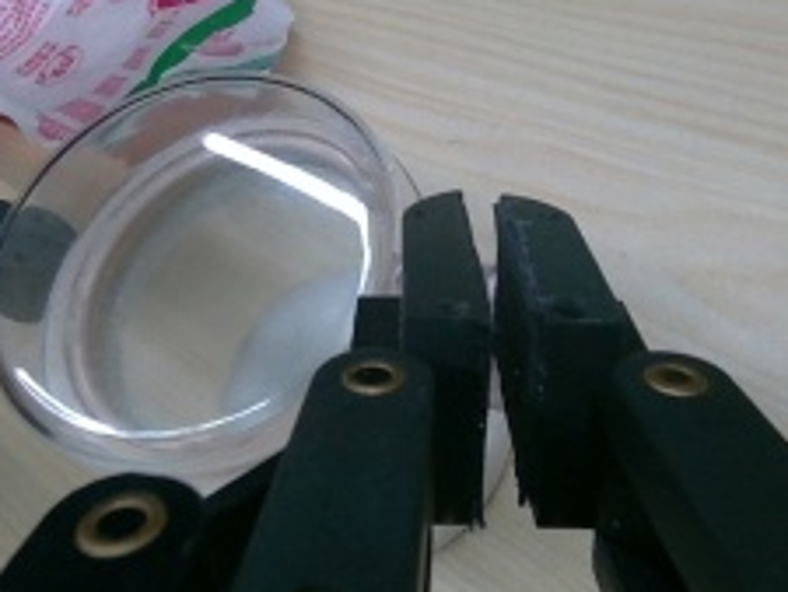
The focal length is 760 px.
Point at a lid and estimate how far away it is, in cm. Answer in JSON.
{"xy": [183, 267], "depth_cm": 14.8}
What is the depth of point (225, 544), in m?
0.060
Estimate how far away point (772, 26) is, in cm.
25.2
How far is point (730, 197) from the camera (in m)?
0.224
